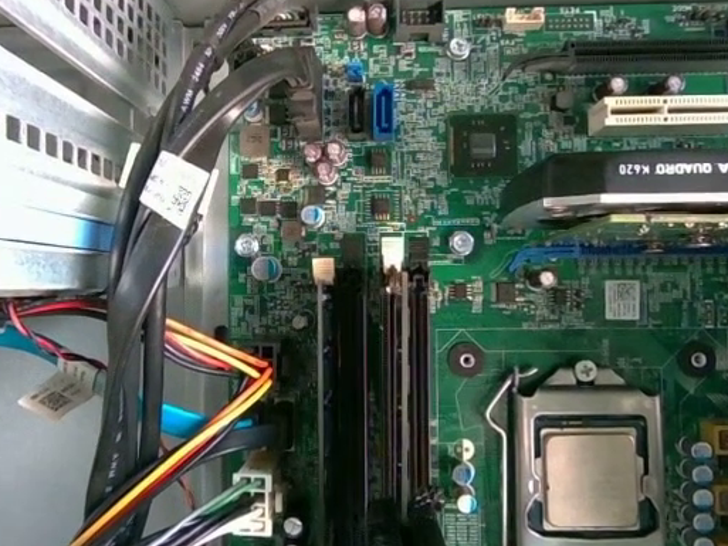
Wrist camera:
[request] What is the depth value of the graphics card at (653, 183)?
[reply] Depth: 0.118 metres.
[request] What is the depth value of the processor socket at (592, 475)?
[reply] Depth: 0.182 metres.
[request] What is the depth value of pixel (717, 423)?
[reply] Depth: 0.184 metres.
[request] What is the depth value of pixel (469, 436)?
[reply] Depth: 0.187 metres.
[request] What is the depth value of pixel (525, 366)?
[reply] Depth: 0.186 metres.
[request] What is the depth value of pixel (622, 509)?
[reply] Depth: 0.182 metres.
